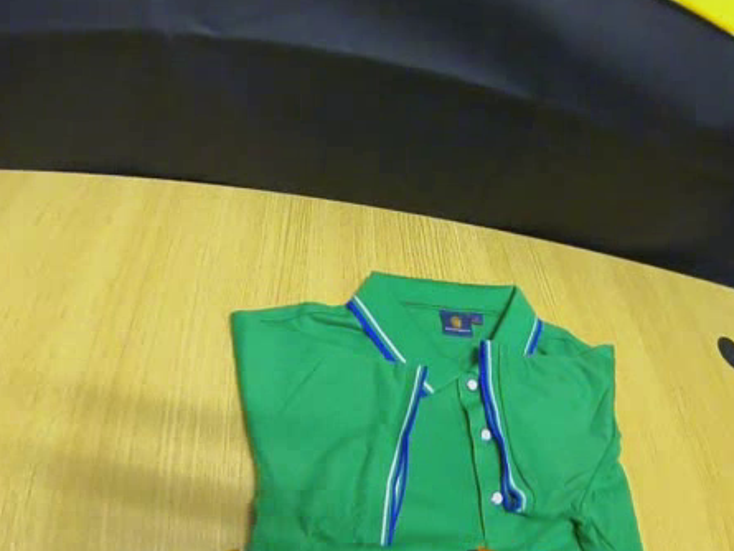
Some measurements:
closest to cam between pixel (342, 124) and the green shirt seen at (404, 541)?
The green shirt seen at (404, 541)

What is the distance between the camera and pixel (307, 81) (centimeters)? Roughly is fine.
41 cm

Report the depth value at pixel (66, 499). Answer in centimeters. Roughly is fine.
24 cm

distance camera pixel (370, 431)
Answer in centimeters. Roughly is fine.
32 cm

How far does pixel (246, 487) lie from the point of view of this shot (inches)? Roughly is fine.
11 in

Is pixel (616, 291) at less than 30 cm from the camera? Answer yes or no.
No

